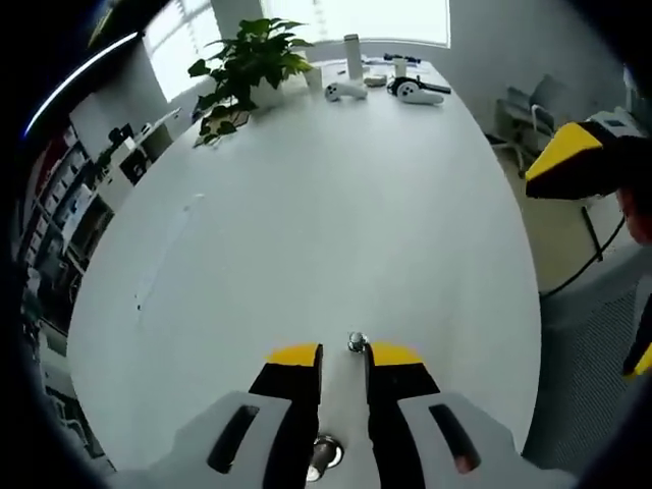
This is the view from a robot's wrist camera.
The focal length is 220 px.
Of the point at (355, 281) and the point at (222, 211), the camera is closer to the point at (355, 281).
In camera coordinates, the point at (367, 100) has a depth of 0.53 meters.
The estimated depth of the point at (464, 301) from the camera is 0.20 meters.
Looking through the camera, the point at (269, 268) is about 0.26 meters away.
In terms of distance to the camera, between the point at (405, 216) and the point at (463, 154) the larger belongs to the point at (463, 154).
